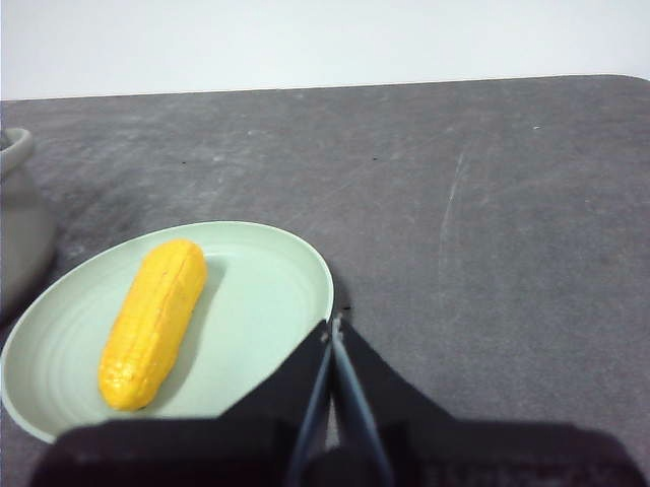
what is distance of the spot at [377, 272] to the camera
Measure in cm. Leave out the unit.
34.5
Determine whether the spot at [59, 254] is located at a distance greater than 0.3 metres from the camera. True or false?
True
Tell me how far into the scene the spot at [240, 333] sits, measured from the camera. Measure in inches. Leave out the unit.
11.7
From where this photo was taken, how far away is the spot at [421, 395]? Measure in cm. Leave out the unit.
8.8
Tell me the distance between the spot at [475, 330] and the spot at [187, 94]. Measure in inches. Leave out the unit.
27.0
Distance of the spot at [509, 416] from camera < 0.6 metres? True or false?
True
